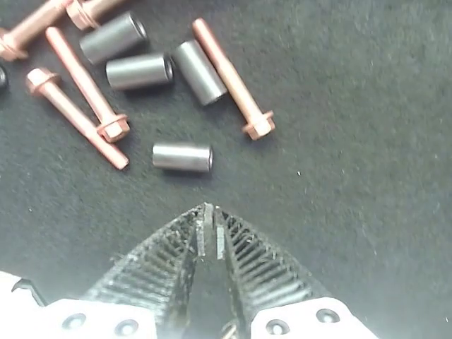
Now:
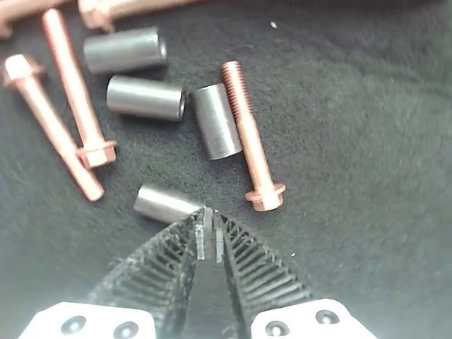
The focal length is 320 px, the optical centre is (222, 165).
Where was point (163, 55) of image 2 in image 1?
[143, 32]
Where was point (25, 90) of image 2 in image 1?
[47, 93]
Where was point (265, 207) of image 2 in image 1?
[259, 133]
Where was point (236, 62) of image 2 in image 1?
[201, 18]
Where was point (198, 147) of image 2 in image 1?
[193, 101]
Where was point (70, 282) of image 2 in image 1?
[123, 244]
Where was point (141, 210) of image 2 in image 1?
[159, 164]
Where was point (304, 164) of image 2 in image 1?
[286, 89]
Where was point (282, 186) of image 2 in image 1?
[269, 112]
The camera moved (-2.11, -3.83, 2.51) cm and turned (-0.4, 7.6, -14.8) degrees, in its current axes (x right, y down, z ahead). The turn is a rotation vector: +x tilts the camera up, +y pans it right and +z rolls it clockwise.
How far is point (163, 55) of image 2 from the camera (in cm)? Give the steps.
Match in image 1: (143, 32)
Lens distortion: small
With the camera's turn undone = (143, 32) rotated by (0.4, -7.6, 14.8) degrees = (135, 3)
Parallax in y = 3 - 55 = -52 px
Pixels from centre = 3 - 165 = -162 px
Depth = (focal length * move down - pixels from centre * move ahead) / parallax = (320 * (-3.83) - (-162) * 2.51) / (-52) = (-1225.6 - (-406.62)) / (-52) = -818.98 / (-52) = 15.7 cm
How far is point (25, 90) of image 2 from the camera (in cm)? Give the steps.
Match in image 1: (47, 93)
Lens distortion: small
With the camera's turn undone = (47, 93) rotated by (0.4, -7.6, 14.8) degrees = (15, 33)
Parallax in y = 33 - 90 = -57 px
Pixels from centre = 33 - 165 = -132 px
Depth = (focal length * move down - pixels from centre * move ahead) / parallax = (320 * (-3.83) - (-132) * 2.51) / (-57) = (-1225.6 - (-331.32)) / (-57) = -894.28 / (-57) = 15.7 cm
